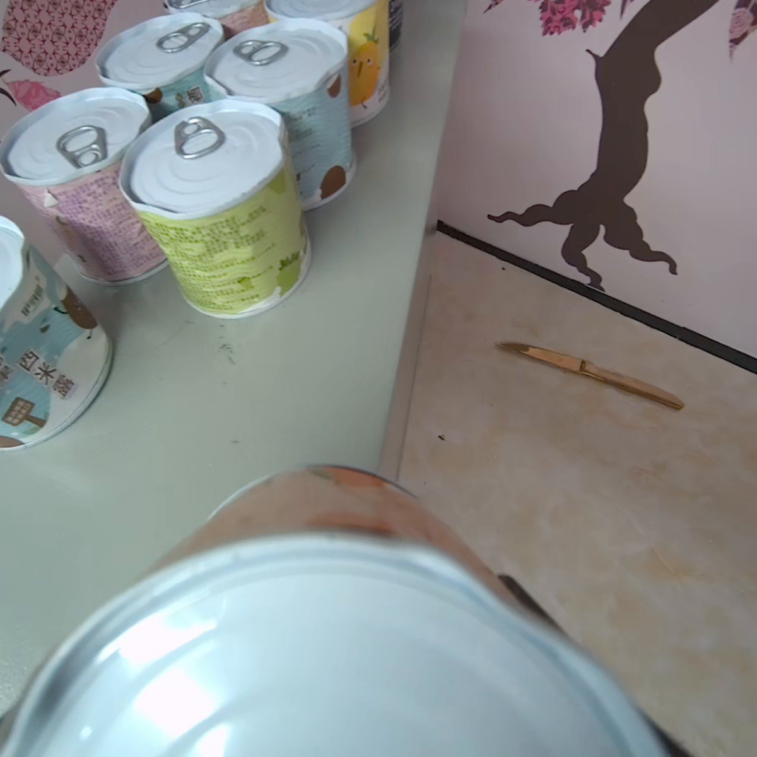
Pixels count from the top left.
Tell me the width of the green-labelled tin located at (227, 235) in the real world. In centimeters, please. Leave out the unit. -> 6.6
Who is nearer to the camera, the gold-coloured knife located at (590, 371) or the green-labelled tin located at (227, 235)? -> green-labelled tin
